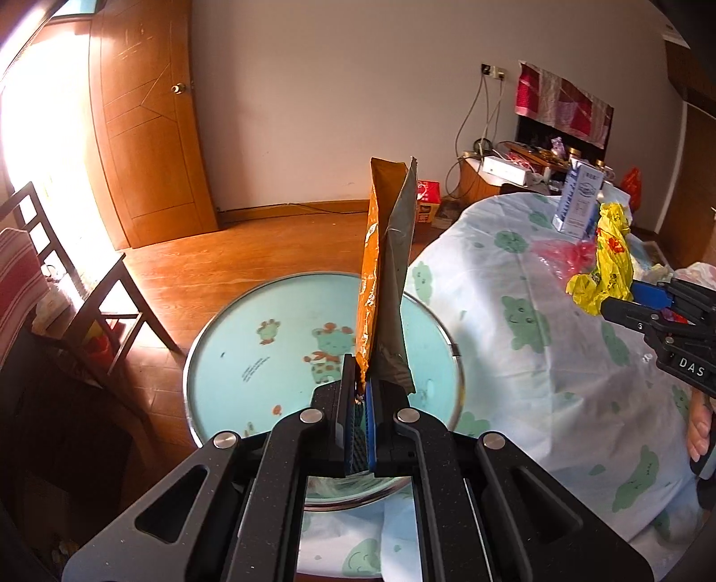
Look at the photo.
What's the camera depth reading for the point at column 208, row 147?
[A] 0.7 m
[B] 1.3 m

B

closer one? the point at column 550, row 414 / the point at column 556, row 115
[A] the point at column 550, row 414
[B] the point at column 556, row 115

A

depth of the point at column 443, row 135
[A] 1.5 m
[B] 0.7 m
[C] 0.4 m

A

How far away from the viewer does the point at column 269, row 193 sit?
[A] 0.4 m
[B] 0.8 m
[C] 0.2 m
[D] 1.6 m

D

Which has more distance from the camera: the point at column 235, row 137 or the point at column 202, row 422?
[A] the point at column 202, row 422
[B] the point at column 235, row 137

B

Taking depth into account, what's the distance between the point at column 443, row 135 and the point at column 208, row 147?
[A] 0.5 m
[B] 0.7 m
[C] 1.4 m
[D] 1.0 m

C

